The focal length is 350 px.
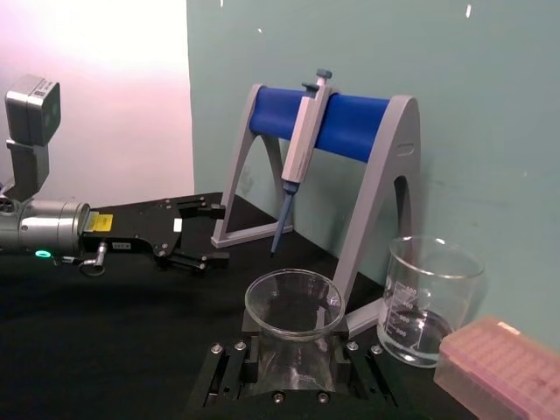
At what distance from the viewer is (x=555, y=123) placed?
0.309m

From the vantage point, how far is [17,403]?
0.303 m

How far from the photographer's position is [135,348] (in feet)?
1.216

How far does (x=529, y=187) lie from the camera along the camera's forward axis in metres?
0.335

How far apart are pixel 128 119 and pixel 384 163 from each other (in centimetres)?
85.6

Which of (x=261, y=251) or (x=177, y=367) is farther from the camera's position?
(x=261, y=251)

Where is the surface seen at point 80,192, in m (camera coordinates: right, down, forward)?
(-0.567, -0.050, 0.987)

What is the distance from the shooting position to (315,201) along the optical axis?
2.048ft

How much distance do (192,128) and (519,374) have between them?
0.992m

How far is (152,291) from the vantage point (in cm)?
46.9

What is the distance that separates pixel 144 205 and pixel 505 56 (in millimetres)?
683

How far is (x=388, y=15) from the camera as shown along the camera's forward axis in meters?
0.435

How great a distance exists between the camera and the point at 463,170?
38.8cm

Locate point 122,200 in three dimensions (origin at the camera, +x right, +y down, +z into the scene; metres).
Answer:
(-0.476, -0.029, 1.048)

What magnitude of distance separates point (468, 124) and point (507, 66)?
2.51 inches

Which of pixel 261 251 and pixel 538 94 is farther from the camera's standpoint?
pixel 261 251

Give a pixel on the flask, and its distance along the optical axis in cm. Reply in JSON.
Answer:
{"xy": [293, 302], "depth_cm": 17.7}

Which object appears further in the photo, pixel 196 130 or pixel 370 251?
pixel 196 130
